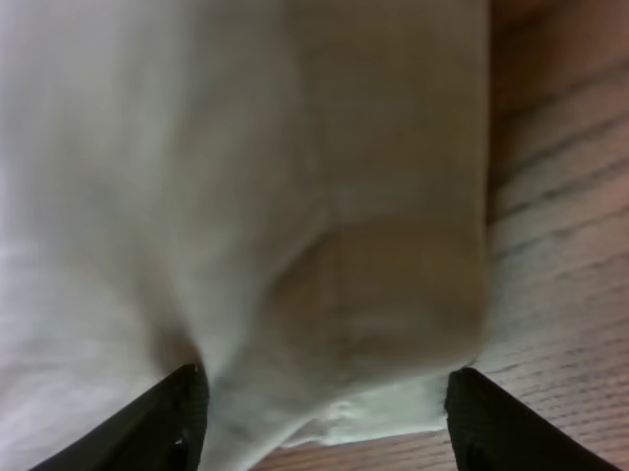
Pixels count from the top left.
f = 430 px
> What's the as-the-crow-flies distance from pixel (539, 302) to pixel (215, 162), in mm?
72
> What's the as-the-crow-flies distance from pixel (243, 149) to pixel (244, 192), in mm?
8
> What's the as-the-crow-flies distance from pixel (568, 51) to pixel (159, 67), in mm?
65
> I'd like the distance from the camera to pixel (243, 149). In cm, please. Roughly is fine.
8
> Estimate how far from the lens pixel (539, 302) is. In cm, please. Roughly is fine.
9
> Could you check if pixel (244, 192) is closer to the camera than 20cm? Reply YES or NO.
YES
